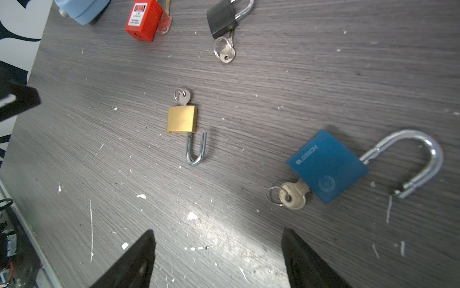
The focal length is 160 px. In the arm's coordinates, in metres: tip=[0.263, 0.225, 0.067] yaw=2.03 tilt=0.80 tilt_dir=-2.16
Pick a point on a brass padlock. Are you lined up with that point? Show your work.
Brass padlock: pixel (181, 119)
Going straight down, the gripper lands at: (246, 218)
Gap right in the image ≈ -0.065 m
Gap up in the image ≈ 0.092 m
Image right, in the arm's axes = (cos(yaw), sin(yaw)) = (cos(2.03), sin(2.03)) = (-0.443, 0.896)
Image up, in the arm's axes = (-sin(yaw), cos(yaw)) = (-0.896, -0.443)
Move = gap right × image right + gap up × image up = -0.065 × (-0.443, 0.896) + 0.092 × (-0.896, -0.443) = (-0.054, -0.099) m
New position = tip + move = (0.263, 0.225) + (-0.054, -0.099) = (0.209, 0.126) m
Distance to move = √((-0.054)² + (-0.099)²) = 0.113 m
Lined up (within 0.02 m)? 0.113 ≥ 0.02, so no
